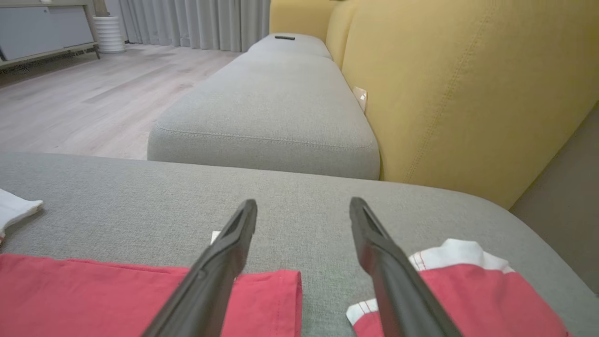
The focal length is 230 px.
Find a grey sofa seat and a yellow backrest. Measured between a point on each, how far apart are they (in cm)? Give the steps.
Grey sofa seat: pixel (271, 116), depth ≈ 54.7 cm
Yellow backrest: pixel (475, 70), depth ≈ 35.5 cm
Gap across the image ≈ 34.6 cm
Depth gap = 54.7 − 35.5 = 19.2 cm
Straight-line distance = √(gap across the image² + depth gap²) = √(34.6² + 19.2²) = 39.6 cm
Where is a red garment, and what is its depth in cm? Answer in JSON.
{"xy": [69, 297], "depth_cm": 15.8}
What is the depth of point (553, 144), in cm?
41.4
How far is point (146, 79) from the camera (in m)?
1.85
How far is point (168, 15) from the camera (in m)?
2.97
